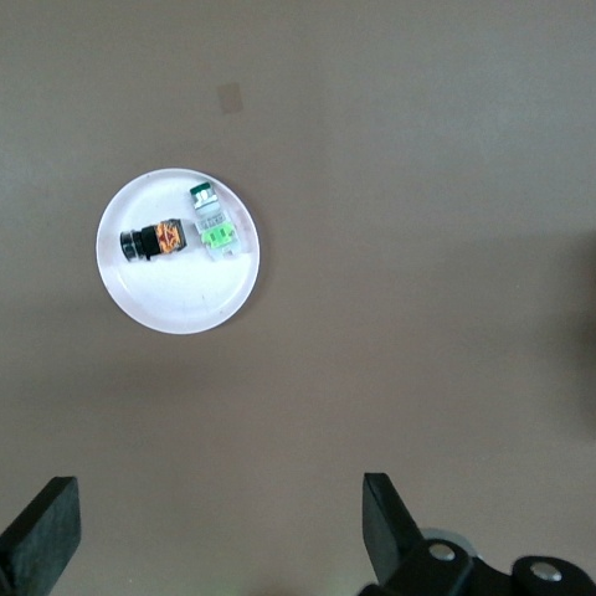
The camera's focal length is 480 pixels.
### Which way is the plate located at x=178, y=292 from the fingertips, left or right, and how far?
(a) 80 millimetres left (b) 80 millimetres right
a

### Report the distance the plate lies ahead of the fingertips along the gripper's heading.
(a) 1948 millimetres (b) 1152 millimetres (c) 403 millimetres (d) 682 millimetres
c

